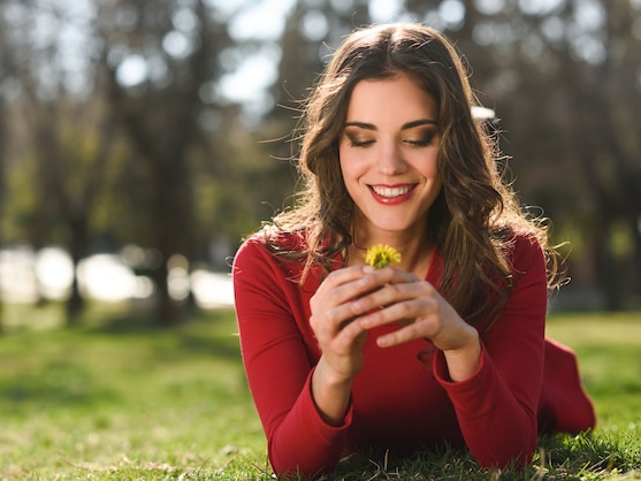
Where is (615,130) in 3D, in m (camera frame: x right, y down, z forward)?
(8.65, -3.23, 26.33)

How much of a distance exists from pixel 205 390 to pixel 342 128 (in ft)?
26.5

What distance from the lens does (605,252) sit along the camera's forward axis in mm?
26939

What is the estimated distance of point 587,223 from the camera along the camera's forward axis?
36493mm

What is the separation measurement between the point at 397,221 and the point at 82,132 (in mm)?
29625

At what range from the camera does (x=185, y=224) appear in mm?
24708

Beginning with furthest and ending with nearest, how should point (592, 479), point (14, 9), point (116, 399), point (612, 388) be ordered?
point (14, 9) → point (116, 399) → point (612, 388) → point (592, 479)

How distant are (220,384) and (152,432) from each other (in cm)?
469

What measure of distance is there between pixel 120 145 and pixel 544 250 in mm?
29426

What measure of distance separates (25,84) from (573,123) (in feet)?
52.3

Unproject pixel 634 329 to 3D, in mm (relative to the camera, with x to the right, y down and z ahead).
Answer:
(6169, 1751, 17618)

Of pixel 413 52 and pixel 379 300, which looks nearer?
pixel 379 300

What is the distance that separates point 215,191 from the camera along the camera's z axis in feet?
120

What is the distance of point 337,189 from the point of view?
334cm

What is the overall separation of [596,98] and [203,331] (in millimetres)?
12846

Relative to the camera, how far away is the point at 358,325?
8.31 feet

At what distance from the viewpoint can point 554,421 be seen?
169 inches

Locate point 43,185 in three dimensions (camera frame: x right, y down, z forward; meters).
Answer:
(-9.46, -1.86, 30.27)

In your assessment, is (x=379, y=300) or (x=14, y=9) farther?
(x=14, y=9)

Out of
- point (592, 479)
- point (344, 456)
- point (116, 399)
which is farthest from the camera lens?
point (116, 399)

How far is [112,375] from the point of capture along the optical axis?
13.0m

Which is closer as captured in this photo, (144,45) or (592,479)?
(592,479)

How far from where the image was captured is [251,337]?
3.29m
